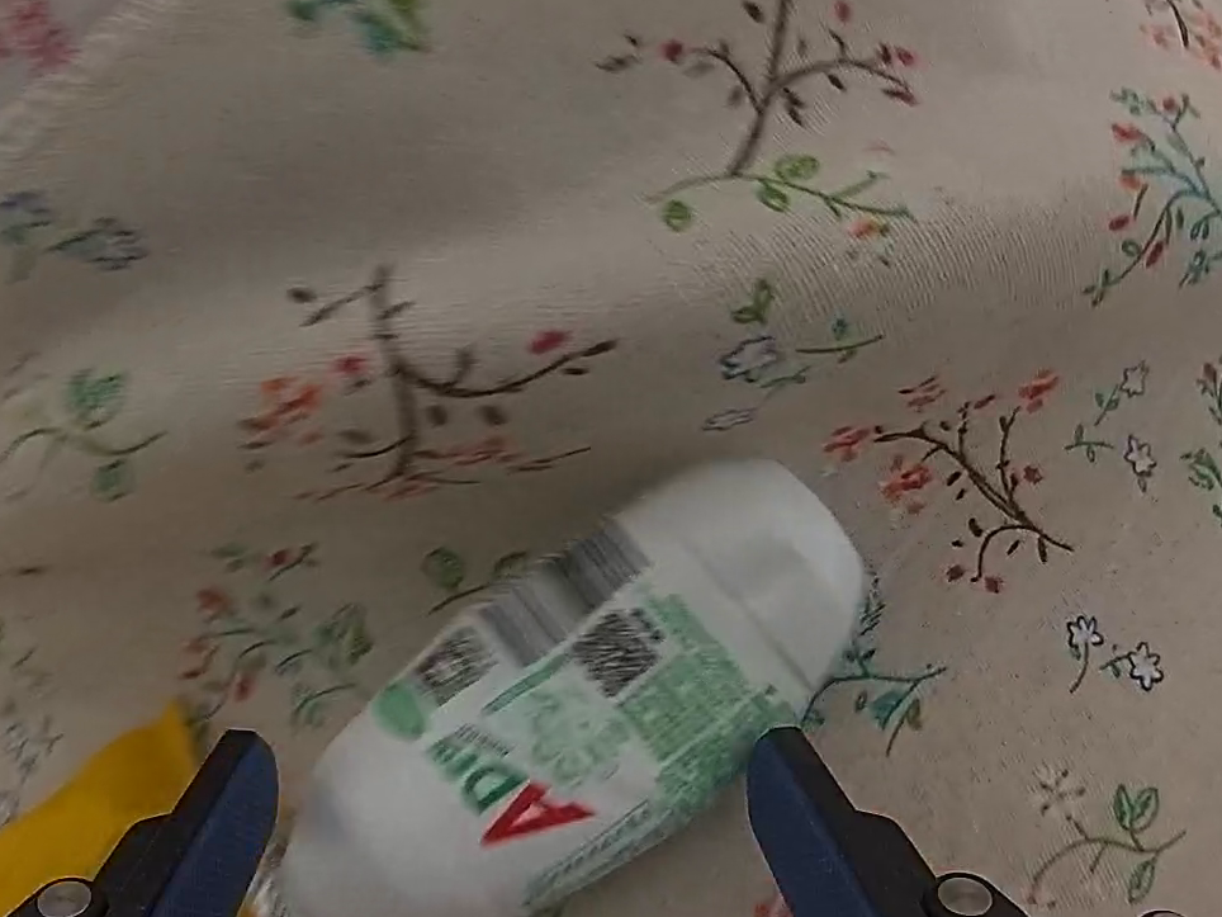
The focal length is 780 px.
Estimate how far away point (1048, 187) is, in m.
0.092
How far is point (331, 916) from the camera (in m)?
0.114
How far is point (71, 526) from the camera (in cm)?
12.1
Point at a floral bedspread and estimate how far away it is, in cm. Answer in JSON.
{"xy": [765, 218], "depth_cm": 9.9}
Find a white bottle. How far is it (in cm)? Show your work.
Location: (587, 700)
Opposite edges: (474, 605), (637, 856)
Size in pixels = √((637 - 474)² + (856 - 605)²) = 299 px
Real size ≈ 5.1 cm
Distance = focal length × real size / size in pixels = 780 × 5.1 / 299 = 13.3 cm
